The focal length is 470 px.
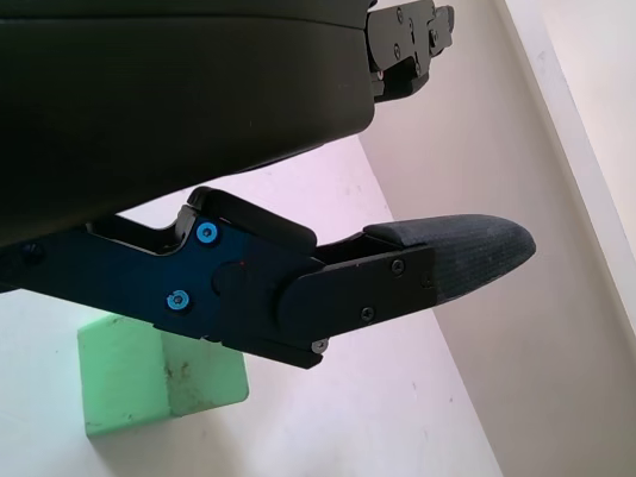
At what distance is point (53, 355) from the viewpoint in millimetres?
186

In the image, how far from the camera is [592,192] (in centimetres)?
39.7

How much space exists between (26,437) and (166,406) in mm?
50

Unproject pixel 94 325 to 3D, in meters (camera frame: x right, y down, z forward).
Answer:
(-0.091, 0.035, 0.193)

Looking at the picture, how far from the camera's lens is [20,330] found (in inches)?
7.11

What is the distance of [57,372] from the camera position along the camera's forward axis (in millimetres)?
185

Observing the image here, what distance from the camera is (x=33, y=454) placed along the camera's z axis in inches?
6.64

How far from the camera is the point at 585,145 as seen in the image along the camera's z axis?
39.4 cm

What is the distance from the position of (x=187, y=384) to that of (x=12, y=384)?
6.1cm

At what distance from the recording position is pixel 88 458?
0.18 metres

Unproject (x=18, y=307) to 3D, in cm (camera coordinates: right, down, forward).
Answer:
(-11.6, 2.7, 18.4)

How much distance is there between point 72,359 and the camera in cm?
19.1

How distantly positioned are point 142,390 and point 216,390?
0.089 feet

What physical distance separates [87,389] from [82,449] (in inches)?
0.86

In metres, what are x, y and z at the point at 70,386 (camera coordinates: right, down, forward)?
(-0.097, 0.058, 0.186)

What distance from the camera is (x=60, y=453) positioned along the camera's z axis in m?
0.17

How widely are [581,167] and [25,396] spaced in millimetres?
422
